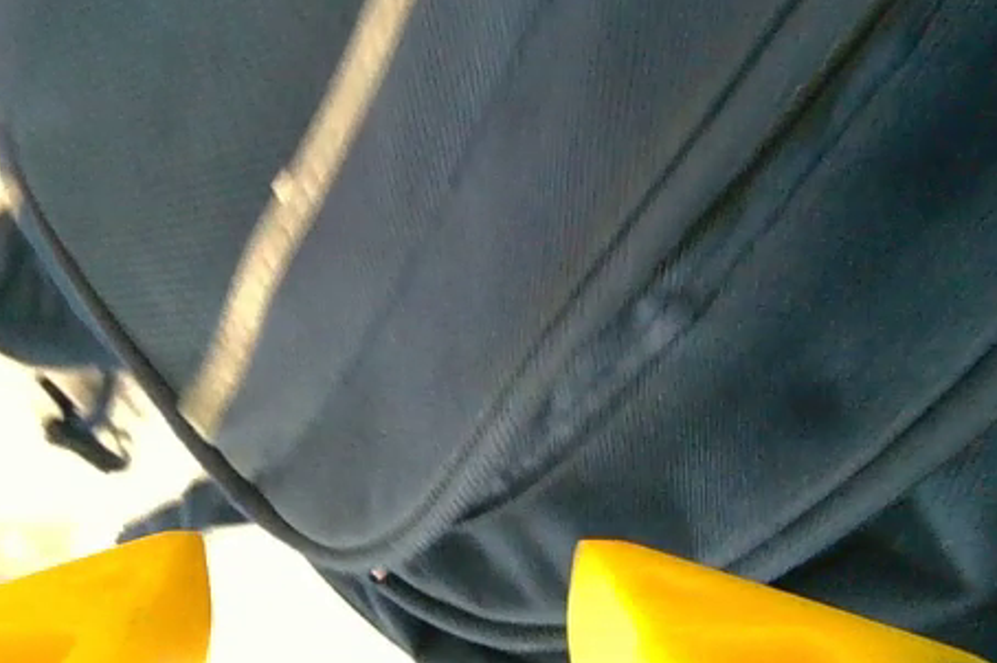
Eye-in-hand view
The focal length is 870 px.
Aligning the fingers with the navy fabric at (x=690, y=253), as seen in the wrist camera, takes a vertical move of 26 mm up.
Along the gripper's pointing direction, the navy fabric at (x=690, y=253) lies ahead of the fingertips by 30 mm.
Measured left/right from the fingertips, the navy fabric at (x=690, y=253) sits 38 mm right.
